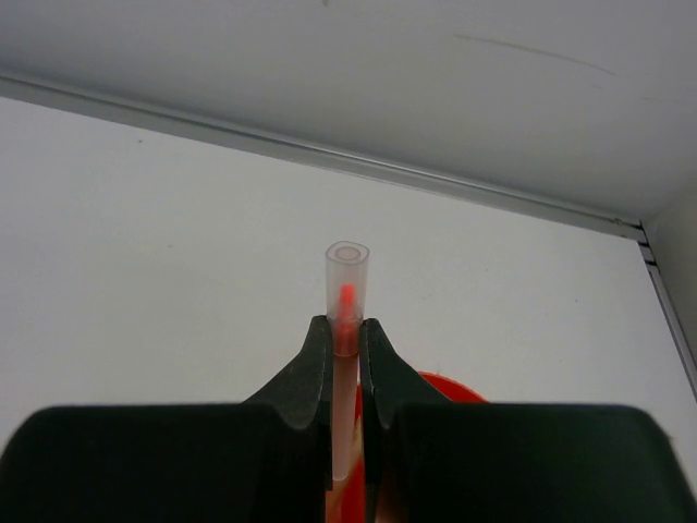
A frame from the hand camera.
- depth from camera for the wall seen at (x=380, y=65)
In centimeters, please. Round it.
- 45 centimeters
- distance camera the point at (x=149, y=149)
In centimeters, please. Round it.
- 44 centimeters
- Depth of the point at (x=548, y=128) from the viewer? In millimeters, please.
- 492 millimeters
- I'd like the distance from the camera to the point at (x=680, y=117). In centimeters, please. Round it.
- 47 centimeters
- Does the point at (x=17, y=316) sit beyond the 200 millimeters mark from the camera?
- yes
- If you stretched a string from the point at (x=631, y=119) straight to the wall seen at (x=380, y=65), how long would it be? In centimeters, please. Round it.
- 29 centimeters
